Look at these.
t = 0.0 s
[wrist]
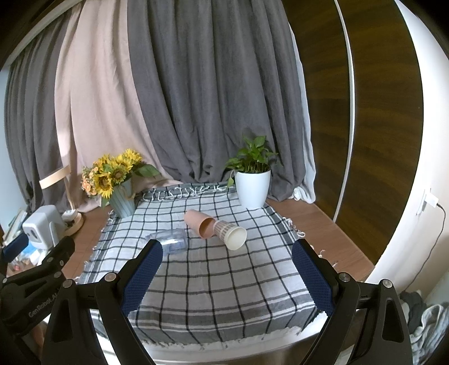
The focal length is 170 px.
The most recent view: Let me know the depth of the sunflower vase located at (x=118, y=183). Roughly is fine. The depth at the sunflower vase located at (x=118, y=183) is 21 inches.
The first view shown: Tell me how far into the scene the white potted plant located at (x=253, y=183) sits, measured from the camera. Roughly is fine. The camera sees the white potted plant located at (x=253, y=183) at a depth of 24 inches.
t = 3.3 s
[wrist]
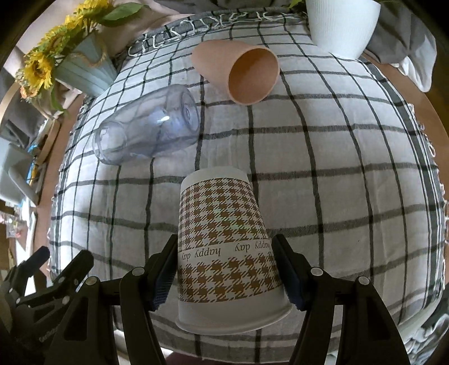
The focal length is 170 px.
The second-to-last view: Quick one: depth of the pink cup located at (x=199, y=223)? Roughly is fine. The camera is separated from the pink cup located at (x=199, y=223) by 20 inches.
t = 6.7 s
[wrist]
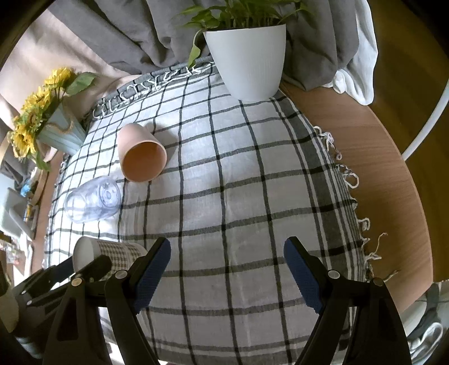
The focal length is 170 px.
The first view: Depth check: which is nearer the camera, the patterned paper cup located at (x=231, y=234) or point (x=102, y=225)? Of the patterned paper cup located at (x=231, y=234) and point (x=102, y=225), the one in front from the camera's view is the patterned paper cup located at (x=231, y=234).
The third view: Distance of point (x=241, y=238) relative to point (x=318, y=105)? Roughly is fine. Measured in 3D, the distance from point (x=318, y=105) to point (x=241, y=238) is 11 inches.
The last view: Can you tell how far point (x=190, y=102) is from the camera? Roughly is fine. In camera coordinates, point (x=190, y=102) has a depth of 13 inches.
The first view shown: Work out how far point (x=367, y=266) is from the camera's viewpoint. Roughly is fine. The distance from the camera to point (x=367, y=266) is 14 inches.
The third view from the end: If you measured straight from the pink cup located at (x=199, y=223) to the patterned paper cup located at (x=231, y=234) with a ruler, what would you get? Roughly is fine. A string stretched from the pink cup located at (x=199, y=223) to the patterned paper cup located at (x=231, y=234) would measure 4 inches.
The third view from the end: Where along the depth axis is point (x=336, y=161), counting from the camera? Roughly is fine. The camera is separated from point (x=336, y=161) by 20 inches.
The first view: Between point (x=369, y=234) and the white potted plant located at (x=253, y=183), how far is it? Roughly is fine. The white potted plant located at (x=253, y=183) and point (x=369, y=234) are 17 inches apart.
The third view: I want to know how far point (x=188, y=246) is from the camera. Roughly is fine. Relative to the camera, point (x=188, y=246) sits at a depth of 8 inches.
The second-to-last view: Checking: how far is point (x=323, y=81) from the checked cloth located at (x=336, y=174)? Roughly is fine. The straight-line distance between point (x=323, y=81) and the checked cloth located at (x=336, y=174) is 6 inches.
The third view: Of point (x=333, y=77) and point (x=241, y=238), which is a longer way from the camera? Between point (x=333, y=77) and point (x=241, y=238), the greater distance from the camera belongs to point (x=333, y=77).
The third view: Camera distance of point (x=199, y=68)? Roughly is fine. From the lens, point (x=199, y=68) is about 14 inches away.
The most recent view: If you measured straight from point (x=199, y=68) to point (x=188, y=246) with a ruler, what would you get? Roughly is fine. Point (x=188, y=246) lies at a distance from point (x=199, y=68) of about 17 inches.
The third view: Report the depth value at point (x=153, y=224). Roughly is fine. Along the camera's viewing axis, point (x=153, y=224) is 9 inches out.
